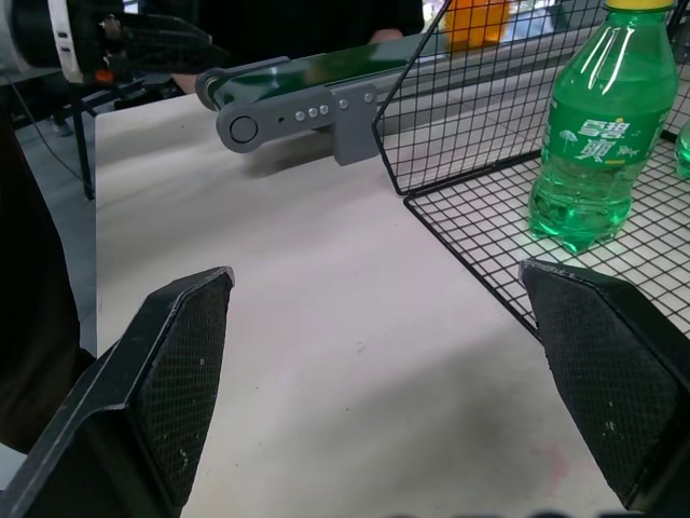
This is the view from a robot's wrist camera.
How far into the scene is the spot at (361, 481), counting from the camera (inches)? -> 7.2 inches
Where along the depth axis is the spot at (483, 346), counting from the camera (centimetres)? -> 23.1 centimetres
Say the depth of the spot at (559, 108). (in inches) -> 9.4 inches
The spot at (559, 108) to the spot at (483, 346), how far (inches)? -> 5.5 inches
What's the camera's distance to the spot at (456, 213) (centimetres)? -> 32.5 centimetres
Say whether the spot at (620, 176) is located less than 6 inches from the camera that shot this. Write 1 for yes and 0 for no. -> 0
